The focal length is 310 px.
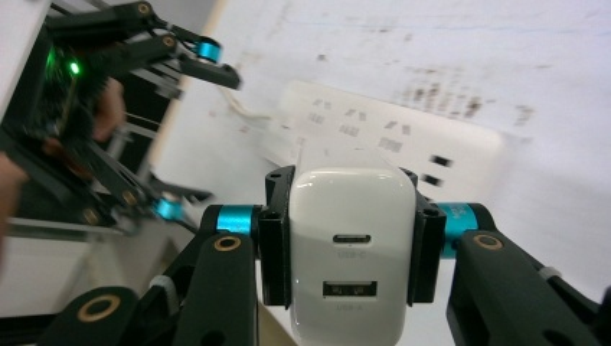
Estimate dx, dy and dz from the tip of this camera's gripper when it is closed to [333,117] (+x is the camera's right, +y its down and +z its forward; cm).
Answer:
(1.6, -5.5, 16.3)

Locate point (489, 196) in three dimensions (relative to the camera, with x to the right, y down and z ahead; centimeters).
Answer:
(12.0, 1.6, 20.4)

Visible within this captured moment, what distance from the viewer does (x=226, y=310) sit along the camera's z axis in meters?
0.052

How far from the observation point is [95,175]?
18.3cm

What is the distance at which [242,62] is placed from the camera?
45.7 cm

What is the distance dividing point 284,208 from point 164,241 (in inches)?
83.45

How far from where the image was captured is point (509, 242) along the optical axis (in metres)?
0.070

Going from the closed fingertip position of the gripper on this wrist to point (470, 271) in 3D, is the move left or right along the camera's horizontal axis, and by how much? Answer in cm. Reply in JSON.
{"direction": "right", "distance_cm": 2.5}

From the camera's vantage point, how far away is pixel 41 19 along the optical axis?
0.554 ft

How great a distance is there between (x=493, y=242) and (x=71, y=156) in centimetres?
21.0

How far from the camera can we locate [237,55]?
0.474 metres

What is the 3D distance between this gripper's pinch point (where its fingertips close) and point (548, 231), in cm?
15.2

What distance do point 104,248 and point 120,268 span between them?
0.437 meters

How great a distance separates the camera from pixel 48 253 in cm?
247.6

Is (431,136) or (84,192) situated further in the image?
(431,136)

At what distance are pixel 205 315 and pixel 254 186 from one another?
12.50 inches

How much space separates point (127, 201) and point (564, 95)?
274mm

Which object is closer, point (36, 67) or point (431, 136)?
point (36, 67)

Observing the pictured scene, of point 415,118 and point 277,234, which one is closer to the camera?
point 277,234

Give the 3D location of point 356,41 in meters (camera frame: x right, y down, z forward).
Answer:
(0.053, -0.135, 0.321)

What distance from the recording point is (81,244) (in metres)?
2.609

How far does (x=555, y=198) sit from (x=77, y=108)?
11.13 inches

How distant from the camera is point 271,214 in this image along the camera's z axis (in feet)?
0.259

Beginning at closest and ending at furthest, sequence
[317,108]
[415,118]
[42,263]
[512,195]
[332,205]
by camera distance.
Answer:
[332,205] → [512,195] → [415,118] → [317,108] → [42,263]

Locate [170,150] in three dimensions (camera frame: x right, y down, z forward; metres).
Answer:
(-0.229, -0.037, 0.534)

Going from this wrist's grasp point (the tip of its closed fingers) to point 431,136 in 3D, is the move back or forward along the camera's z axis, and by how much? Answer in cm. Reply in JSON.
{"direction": "forward", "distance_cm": 9.9}

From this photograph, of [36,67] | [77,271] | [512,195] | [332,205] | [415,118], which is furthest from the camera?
[77,271]
